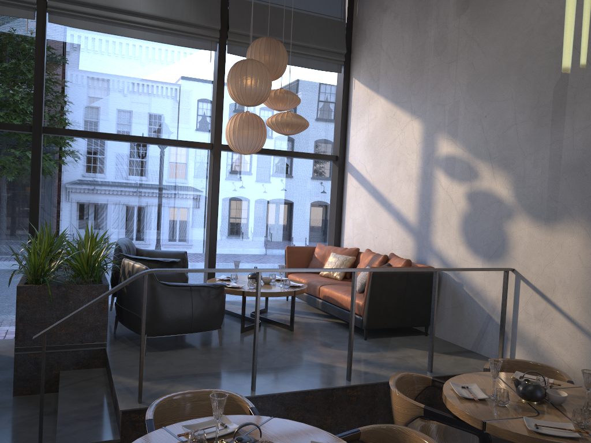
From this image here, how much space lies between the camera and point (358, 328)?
5.56 m

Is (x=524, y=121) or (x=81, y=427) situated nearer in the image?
(x=81, y=427)

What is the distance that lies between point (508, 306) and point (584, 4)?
2469mm

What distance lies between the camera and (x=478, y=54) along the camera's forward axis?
16.3 feet

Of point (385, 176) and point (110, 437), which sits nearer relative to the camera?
point (110, 437)

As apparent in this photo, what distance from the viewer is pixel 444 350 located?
4.85 m

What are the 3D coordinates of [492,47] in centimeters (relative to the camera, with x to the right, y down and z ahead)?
(185, -163, 481)

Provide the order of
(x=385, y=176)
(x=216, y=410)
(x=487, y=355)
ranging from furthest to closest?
1. (x=385, y=176)
2. (x=487, y=355)
3. (x=216, y=410)

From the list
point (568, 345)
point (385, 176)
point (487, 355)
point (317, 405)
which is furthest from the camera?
point (385, 176)

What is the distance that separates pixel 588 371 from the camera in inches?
118

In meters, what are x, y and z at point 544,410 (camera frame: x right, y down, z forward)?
(1.42, 1.08, 2.92)

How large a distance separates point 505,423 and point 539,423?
7.0 inches

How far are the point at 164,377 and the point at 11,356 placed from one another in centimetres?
234

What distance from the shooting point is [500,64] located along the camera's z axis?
471 cm

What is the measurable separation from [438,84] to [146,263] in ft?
12.0

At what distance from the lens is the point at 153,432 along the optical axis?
2393 mm

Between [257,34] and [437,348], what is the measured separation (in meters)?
4.43

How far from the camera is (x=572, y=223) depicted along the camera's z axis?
13.0ft

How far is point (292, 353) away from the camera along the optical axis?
4509 millimetres

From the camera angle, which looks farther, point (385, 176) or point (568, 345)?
point (385, 176)

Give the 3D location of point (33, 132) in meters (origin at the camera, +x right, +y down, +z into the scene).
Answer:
(-2.92, -0.99, 5.70)

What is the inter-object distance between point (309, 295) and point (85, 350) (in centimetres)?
273

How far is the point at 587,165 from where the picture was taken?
3.88 metres
